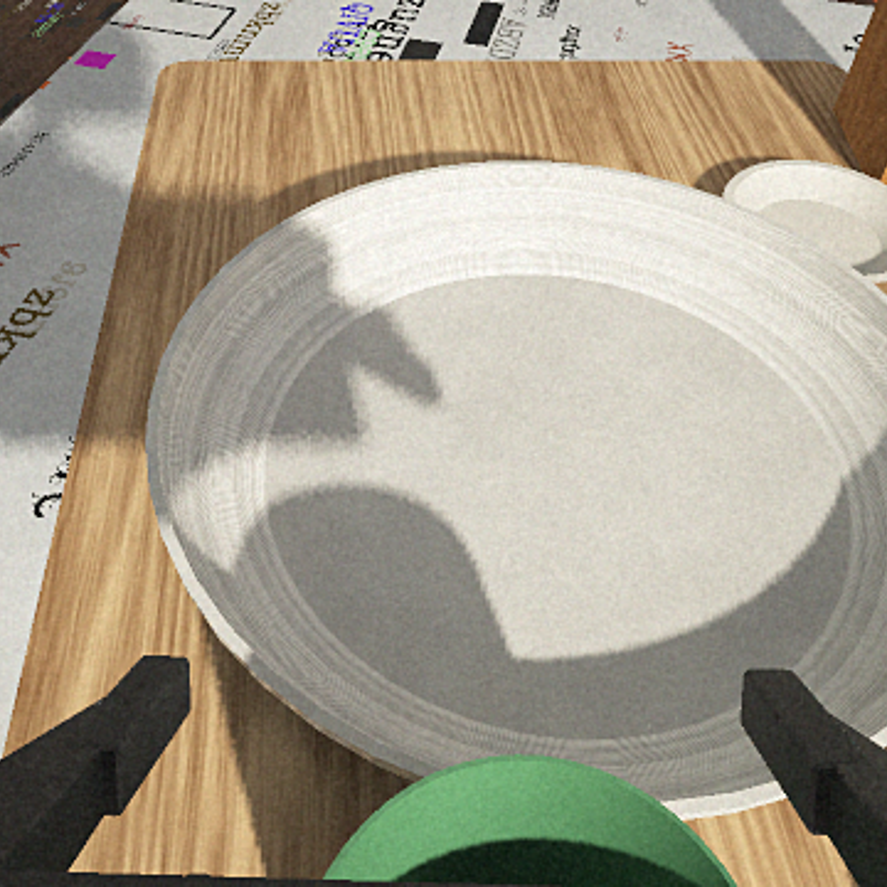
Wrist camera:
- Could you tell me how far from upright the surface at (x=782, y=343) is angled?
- 58°.
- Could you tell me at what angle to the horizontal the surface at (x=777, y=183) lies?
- 39°.
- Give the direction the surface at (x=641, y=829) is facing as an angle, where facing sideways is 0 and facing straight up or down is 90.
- 1°.
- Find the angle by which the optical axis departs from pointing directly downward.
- 40°.
